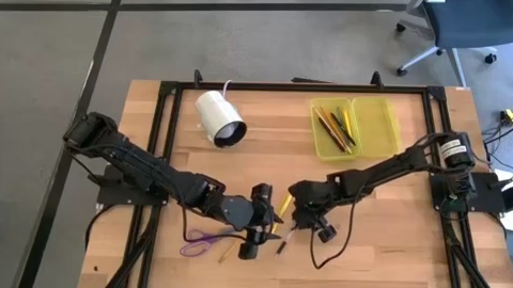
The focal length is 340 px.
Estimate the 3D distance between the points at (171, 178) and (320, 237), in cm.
43.0
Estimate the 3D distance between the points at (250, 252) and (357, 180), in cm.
29.7
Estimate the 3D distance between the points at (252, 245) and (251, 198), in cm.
12.9
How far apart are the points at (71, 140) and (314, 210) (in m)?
0.578
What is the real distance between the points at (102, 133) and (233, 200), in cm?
31.3
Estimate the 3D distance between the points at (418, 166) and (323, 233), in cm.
34.2
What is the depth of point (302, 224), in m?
0.885
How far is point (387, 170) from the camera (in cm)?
75.7
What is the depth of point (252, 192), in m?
0.861
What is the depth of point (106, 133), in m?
0.727
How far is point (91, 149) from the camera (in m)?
0.662
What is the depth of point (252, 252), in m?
0.761
